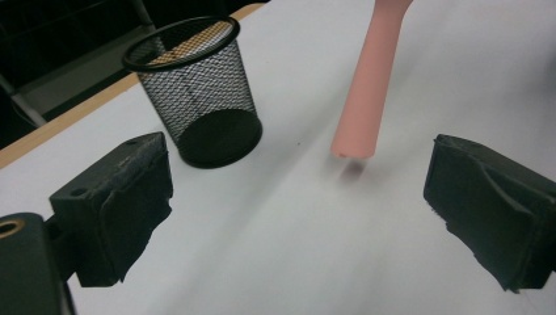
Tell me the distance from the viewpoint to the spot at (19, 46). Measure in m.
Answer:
1.302
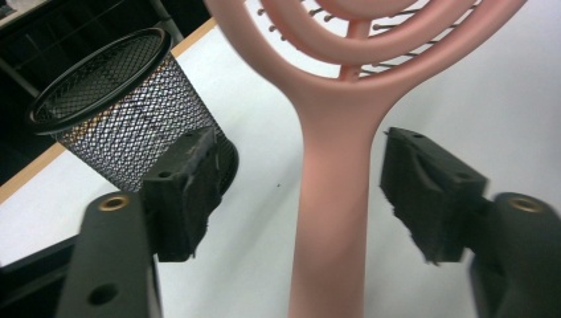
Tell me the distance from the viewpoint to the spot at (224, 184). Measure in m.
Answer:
0.205
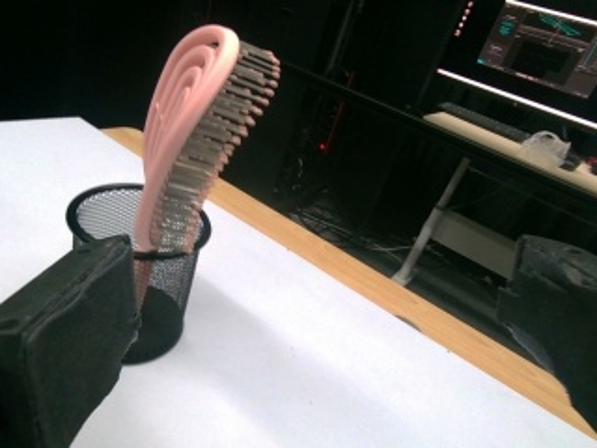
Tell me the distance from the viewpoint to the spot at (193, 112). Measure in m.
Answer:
0.153
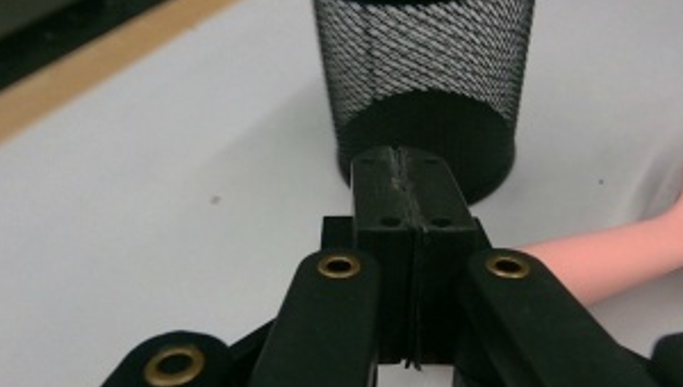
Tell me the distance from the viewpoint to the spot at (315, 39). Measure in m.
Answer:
0.324
